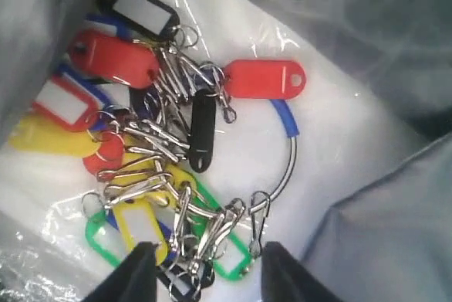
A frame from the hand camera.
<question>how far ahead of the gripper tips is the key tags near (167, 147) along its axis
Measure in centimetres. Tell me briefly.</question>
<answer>Approx. 10.7cm.</answer>
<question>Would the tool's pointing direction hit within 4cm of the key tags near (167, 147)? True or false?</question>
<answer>True</answer>
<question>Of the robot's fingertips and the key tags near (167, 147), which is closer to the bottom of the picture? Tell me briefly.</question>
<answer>The robot's fingertips are nearer the bottom of the picture than the key tags near (167, 147).</answer>
